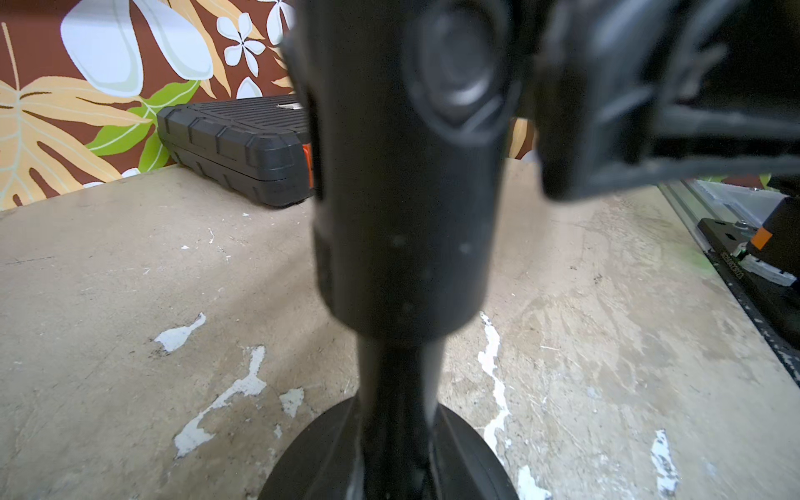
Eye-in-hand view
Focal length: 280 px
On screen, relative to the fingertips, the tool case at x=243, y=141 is higher.
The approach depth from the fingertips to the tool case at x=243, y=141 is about 26.0 centimeters.
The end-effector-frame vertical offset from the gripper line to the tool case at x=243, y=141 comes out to 4.5 centimeters up.
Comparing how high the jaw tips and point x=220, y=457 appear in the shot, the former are higher.
